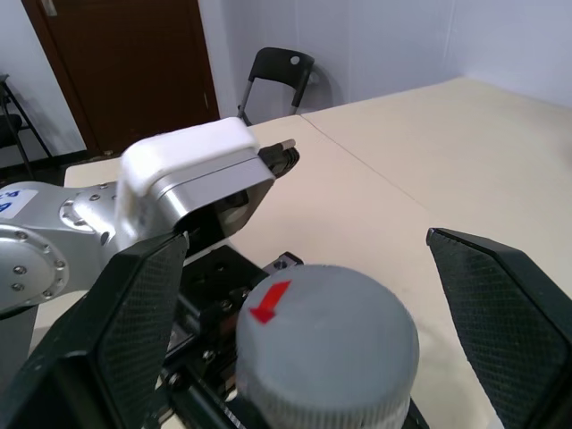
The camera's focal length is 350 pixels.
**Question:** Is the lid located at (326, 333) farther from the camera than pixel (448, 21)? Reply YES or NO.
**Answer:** NO.

